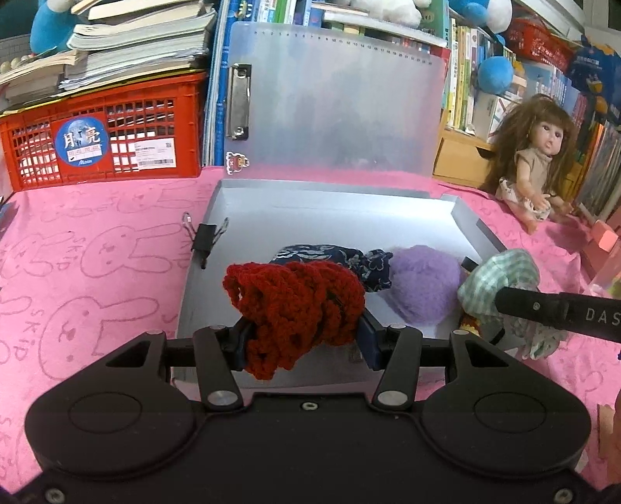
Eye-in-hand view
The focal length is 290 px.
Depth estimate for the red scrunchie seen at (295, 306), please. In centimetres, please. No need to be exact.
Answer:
Approximately 11 cm
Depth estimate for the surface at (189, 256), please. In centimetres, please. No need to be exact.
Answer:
Approximately 24 cm
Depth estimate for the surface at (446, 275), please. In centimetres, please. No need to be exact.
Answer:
Approximately 21 cm
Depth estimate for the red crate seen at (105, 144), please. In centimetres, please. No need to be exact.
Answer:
Approximately 32 cm
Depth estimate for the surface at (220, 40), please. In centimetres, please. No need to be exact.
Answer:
Approximately 29 cm
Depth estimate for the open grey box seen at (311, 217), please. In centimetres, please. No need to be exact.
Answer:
Approximately 31 cm
